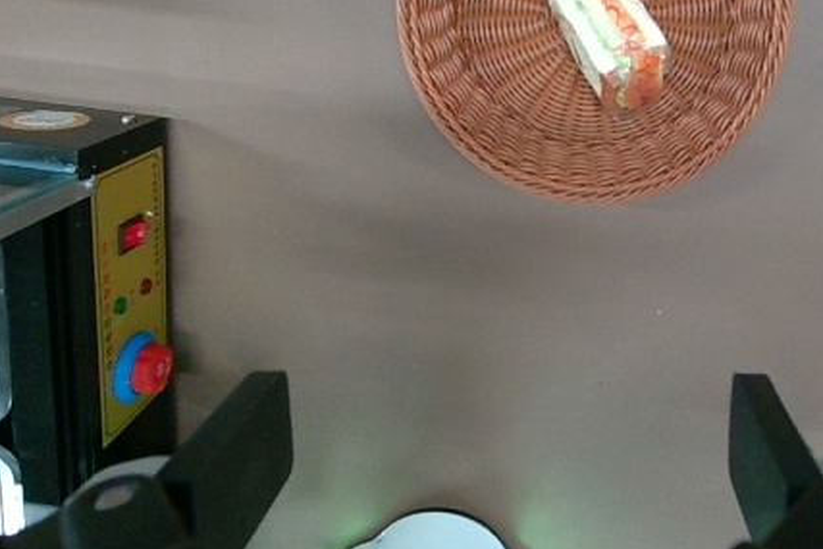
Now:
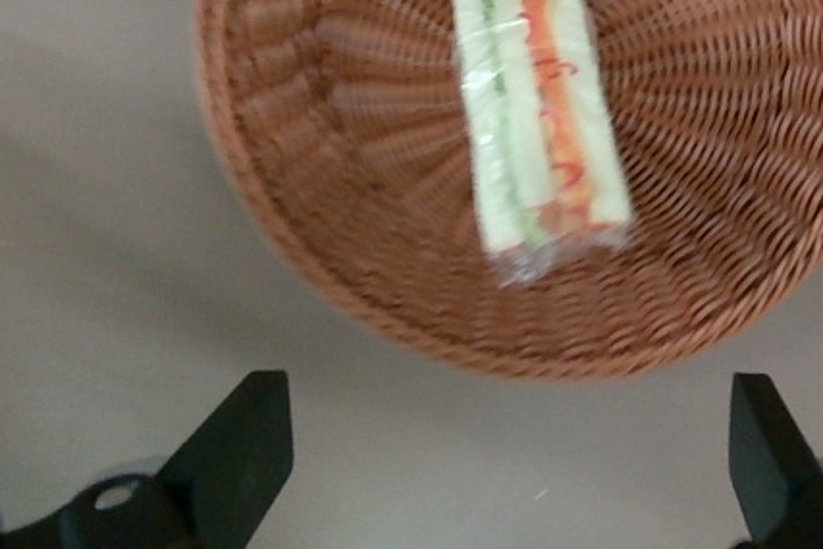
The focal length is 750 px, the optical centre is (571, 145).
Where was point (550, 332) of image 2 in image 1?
[641, 167]
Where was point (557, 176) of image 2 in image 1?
[626, 32]
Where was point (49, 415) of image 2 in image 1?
[318, 351]
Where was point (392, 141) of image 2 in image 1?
[515, 82]
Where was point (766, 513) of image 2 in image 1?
on the gripper
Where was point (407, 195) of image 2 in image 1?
[529, 117]
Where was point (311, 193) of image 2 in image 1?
[477, 122]
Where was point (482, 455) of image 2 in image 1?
[614, 291]
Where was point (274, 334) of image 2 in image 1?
[461, 243]
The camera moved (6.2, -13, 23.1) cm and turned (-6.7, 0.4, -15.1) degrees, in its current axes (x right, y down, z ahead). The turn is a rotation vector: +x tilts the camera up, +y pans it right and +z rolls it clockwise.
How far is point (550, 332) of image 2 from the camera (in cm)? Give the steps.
Match in image 1: (641, 167)
Lens distortion: small
With the camera's turn undone = (641, 167) rotated by (6.7, -0.4, 15.1) degrees = (639, 97)
Shift in y = 97 - 332 = -235 px
Pixels from centre = 97 - 145 = -48 px
Depth = (focal length × move down - pixels from centre × move ahead) / shift = (750 × (-13) - (-48) × 23.1) / (-235) = (-9750 - (-1108.8)) / (-235) = -8641.2 / (-235) = 36.8 cm
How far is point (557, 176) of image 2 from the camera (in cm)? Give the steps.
Match in image 1: (626, 32)
Lens distortion: small
With the camera's turn undone = (626, 32) rotated by (6.7, -0.4, 15.1) degrees = (662, -40)
Shift in y = -40 - 176 = -216 px
Pixels from centre = -40 - 145 = -185 px
Depth = (focal length × move down - pixels from centre × move ahead) / shift = (750 × (-13) - (-185) × 23.1) / (-216) = (-9750 - (-4273.5)) / (-216) = -5476.5 / (-216) = 25.4 cm
